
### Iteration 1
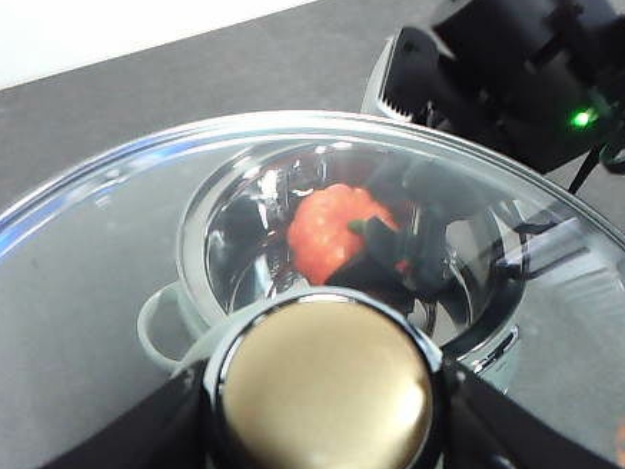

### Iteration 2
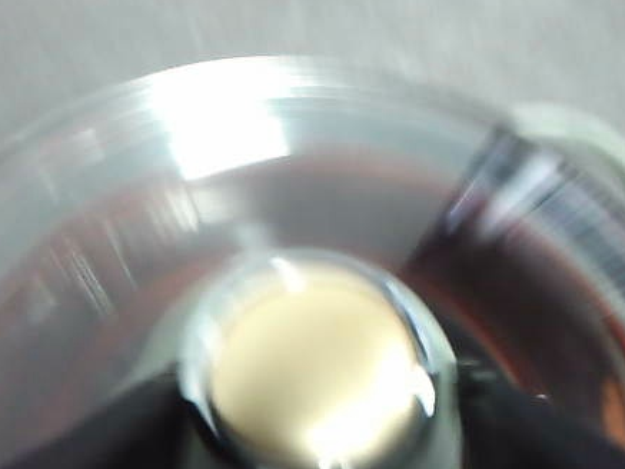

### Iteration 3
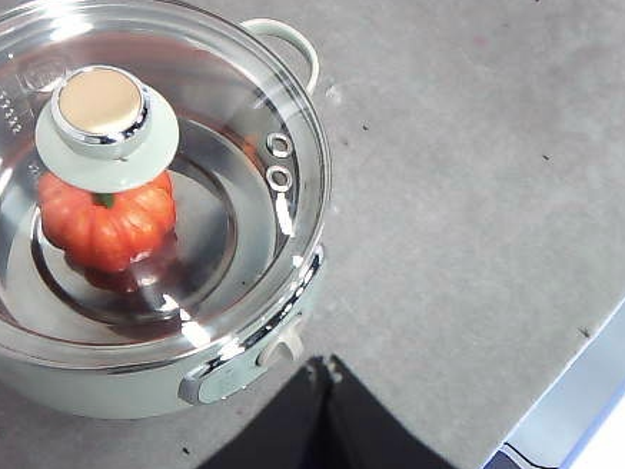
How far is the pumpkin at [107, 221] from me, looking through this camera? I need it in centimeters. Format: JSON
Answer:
{"estimate_cm": 38.9}
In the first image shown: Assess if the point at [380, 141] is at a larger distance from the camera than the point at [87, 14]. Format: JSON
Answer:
{"estimate": false}
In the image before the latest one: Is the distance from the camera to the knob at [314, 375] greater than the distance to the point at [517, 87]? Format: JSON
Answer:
{"estimate": false}
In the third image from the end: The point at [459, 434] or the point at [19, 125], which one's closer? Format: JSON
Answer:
{"estimate": "point at [459, 434]"}
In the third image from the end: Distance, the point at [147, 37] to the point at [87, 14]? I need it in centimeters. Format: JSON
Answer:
{"estimate_cm": 8.0}
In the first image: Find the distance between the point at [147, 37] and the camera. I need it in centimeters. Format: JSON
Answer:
{"estimate_cm": 82.7}
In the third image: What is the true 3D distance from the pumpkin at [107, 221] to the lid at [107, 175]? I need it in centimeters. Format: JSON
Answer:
{"estimate_cm": 6.0}
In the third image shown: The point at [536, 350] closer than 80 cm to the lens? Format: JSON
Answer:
{"estimate": true}
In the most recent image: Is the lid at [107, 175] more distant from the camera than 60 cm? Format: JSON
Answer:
{"estimate": false}
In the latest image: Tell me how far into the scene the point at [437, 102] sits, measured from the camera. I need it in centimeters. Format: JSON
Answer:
{"estimate_cm": 58.9}
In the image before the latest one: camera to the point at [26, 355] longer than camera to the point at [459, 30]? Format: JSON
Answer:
{"estimate": false}
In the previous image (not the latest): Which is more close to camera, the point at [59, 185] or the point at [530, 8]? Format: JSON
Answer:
{"estimate": "point at [59, 185]"}
